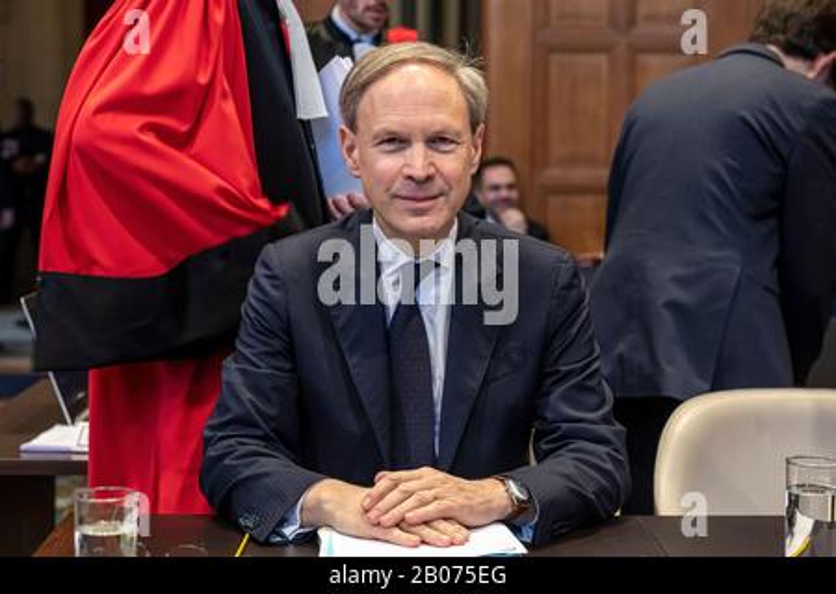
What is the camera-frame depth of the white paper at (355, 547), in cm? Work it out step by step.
Edges: (318, 544), (519, 539)
Physical size across the line of sight ~ 23.0 cm
Apparent size = sqrt((519 - 318)**2 + (544 - 539)**2) = 201 px
Focal length ~ 1410 px
Depth = focal length * physical size / apparent size = 1410 * 23.0 / 201 = 161.3 cm
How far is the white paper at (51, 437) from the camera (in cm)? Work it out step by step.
Edges: (20, 445), (88, 445)
Physical size across the line of sight ~ 13.2 cm
Apparent size = 88 - 20 = 68 px
Depth = focal length * physical size / apparent size = 1410 * 13.2 / 68 = 273.7 cm
